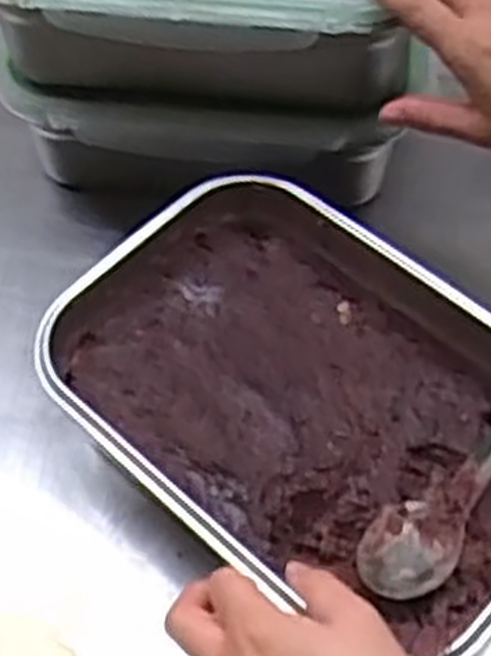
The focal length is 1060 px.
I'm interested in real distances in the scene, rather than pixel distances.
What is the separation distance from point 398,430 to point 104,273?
18.7 cm

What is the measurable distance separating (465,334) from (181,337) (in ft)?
0.54

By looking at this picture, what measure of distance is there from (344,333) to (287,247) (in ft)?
0.23

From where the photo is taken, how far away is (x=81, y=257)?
73.2 centimetres

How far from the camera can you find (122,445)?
54.9cm

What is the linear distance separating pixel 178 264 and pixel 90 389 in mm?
98

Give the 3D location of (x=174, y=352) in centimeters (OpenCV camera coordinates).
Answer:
(-4.2, 1.4, 61.9)

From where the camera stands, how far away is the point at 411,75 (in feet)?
2.16

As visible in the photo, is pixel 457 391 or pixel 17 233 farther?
pixel 17 233

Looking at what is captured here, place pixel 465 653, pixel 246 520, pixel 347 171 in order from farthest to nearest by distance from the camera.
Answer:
pixel 347 171, pixel 246 520, pixel 465 653

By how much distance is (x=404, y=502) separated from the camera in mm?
583

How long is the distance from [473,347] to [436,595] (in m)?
0.14

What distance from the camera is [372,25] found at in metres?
0.57

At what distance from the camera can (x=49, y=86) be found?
690 millimetres

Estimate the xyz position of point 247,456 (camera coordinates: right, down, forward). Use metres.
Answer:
(0.001, 0.070, 0.581)

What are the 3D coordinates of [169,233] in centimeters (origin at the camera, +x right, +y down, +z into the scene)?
(-4.5, -5.7, 63.0)

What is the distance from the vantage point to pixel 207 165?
69.1 cm

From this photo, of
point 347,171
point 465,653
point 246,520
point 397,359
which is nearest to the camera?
point 465,653

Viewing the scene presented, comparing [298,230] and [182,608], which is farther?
[298,230]

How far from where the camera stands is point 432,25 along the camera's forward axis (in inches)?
21.72

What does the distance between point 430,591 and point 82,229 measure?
1.173ft

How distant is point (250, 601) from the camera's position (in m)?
0.49
